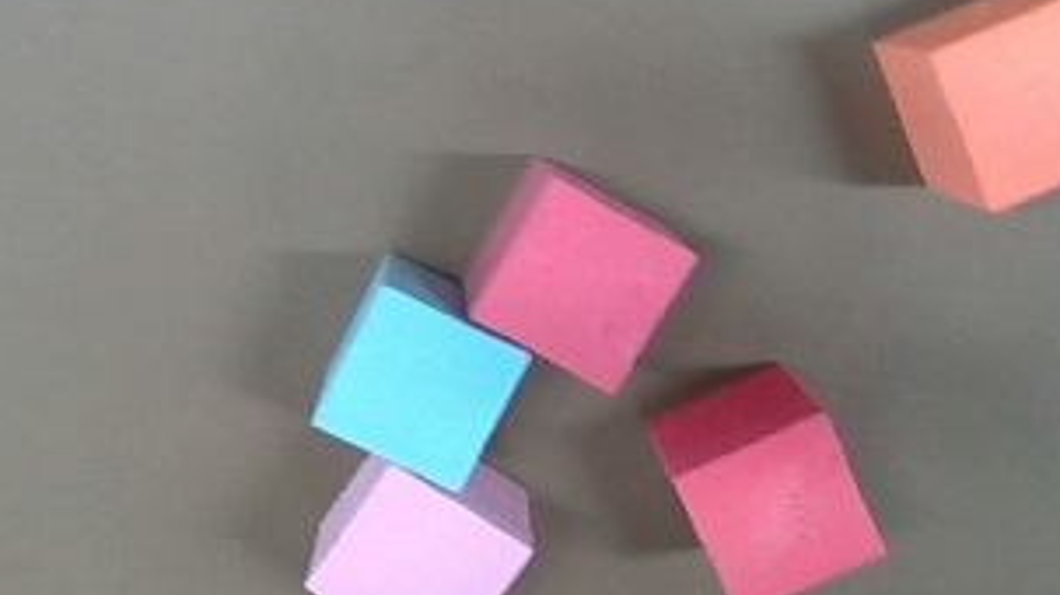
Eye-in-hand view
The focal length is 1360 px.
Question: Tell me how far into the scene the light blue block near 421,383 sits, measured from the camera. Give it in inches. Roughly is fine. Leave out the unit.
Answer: 19

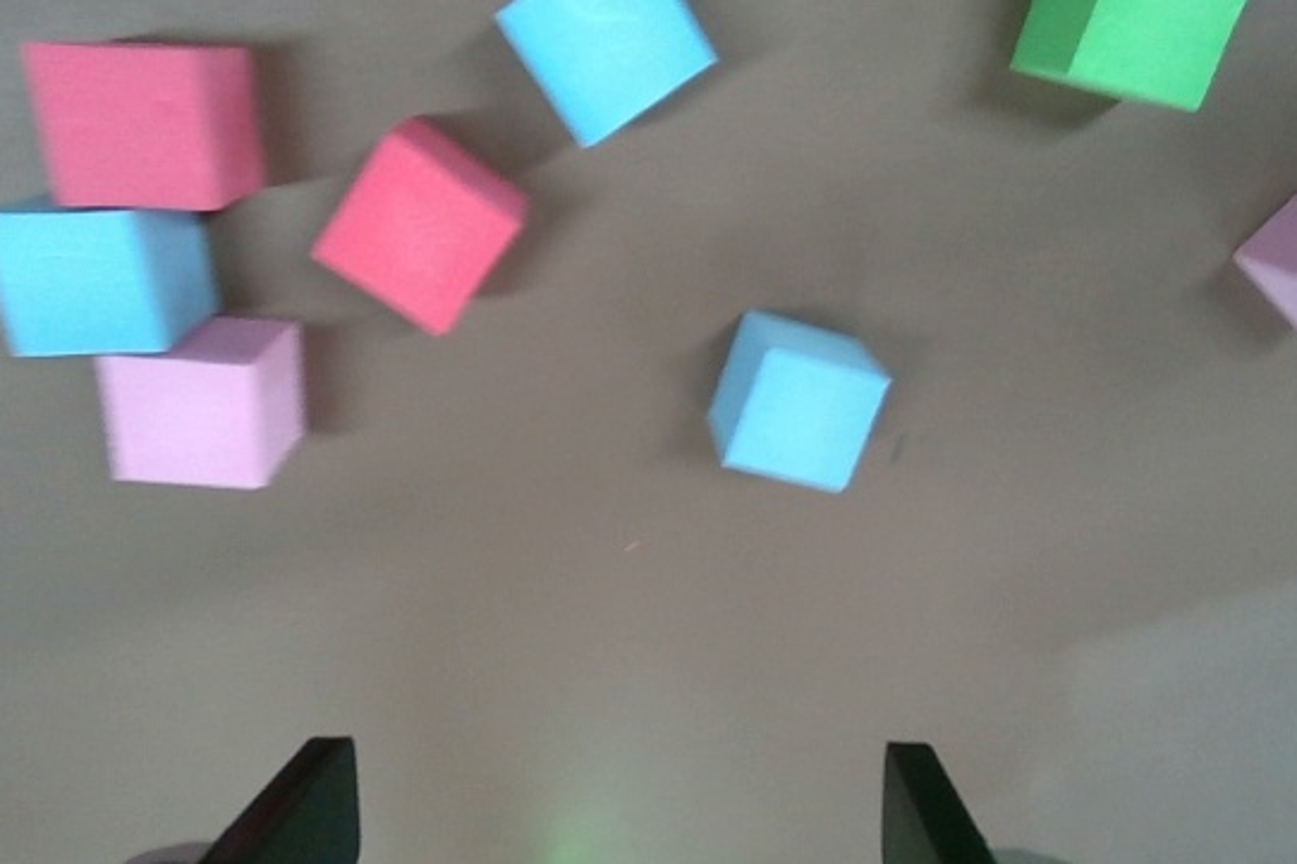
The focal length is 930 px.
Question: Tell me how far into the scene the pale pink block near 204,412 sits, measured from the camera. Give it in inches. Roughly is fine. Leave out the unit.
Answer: 16

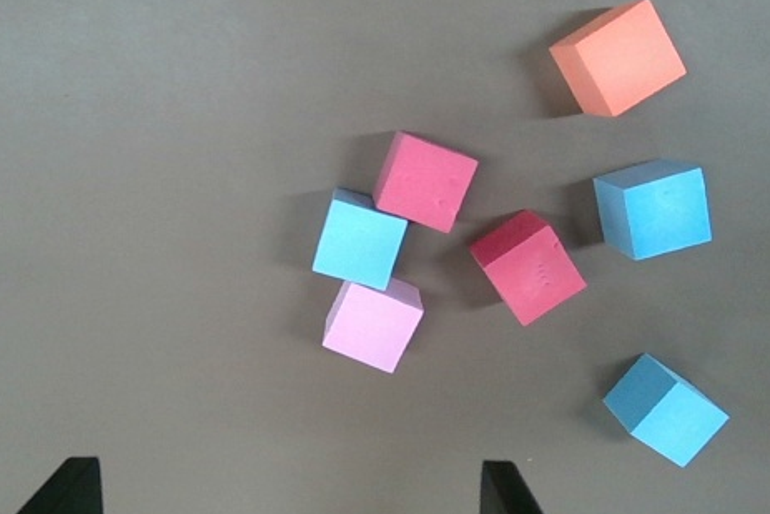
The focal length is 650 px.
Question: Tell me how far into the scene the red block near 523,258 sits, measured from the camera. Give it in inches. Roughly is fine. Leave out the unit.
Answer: 20

